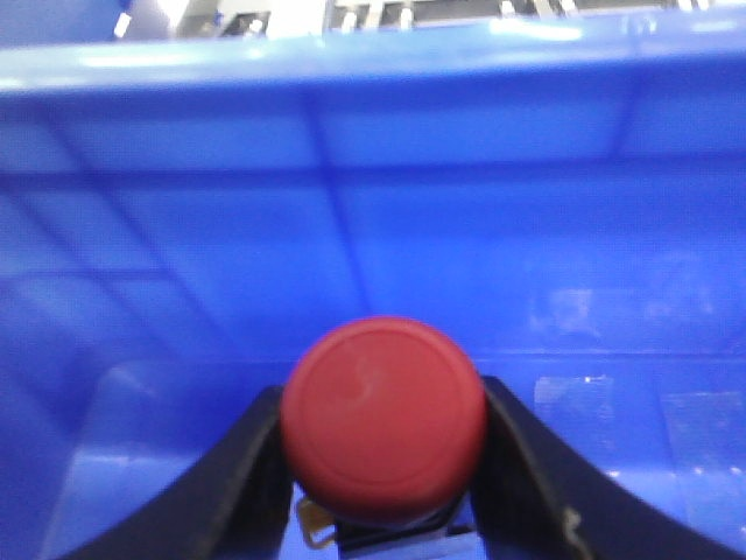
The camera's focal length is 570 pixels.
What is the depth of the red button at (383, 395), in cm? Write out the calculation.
Real size ~ 3.6 cm
Edge pixels: (383, 317), (383, 525)
Apparent size = 525 - 317 = 208 px
Depth = focal length * real size / apparent size = 570 * 3.6 / 208 = 9.9 cm
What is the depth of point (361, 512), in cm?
9.2
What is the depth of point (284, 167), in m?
0.140
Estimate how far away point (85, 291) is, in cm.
20.1
